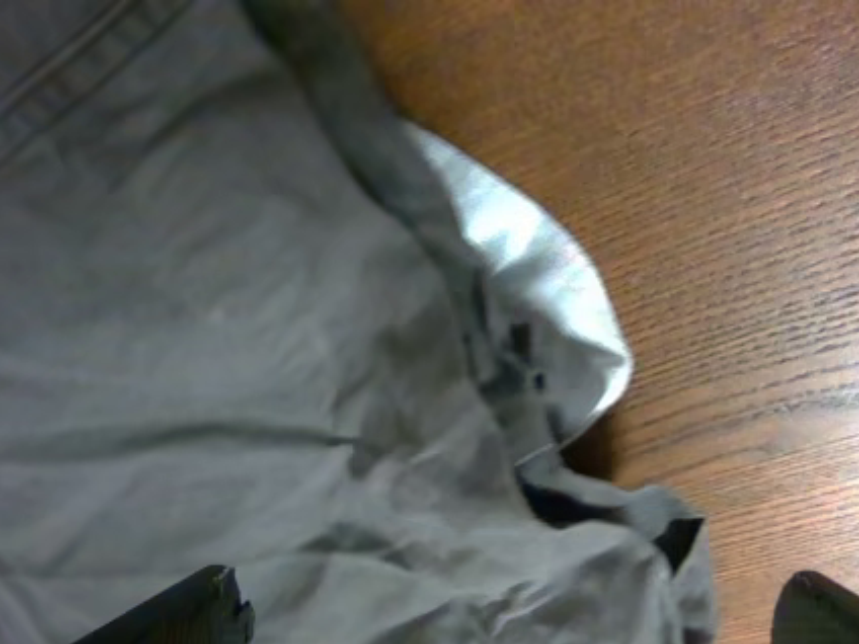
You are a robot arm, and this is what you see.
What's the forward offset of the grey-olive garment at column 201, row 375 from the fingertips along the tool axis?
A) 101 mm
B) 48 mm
A) 101 mm
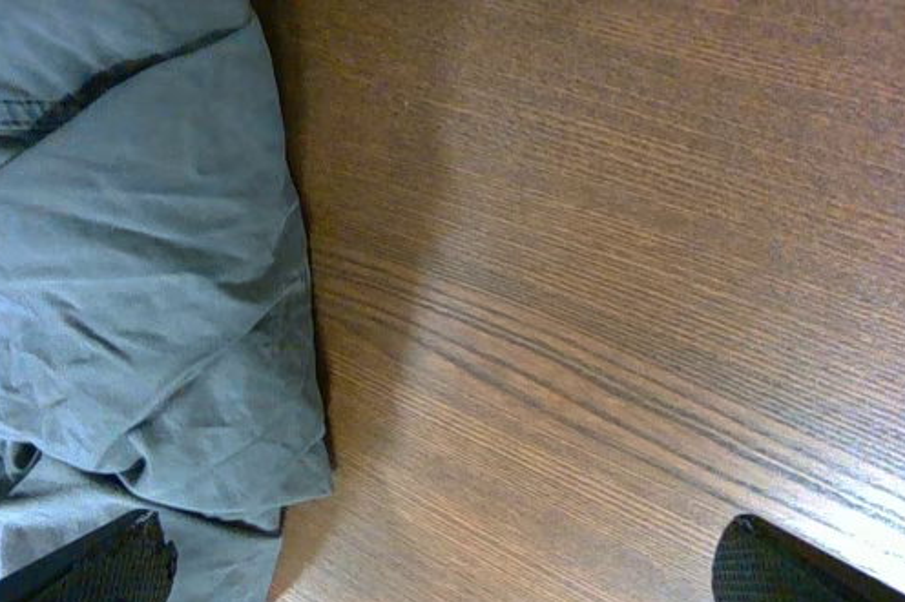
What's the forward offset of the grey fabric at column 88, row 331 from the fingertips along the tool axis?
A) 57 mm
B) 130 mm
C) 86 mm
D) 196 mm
B) 130 mm
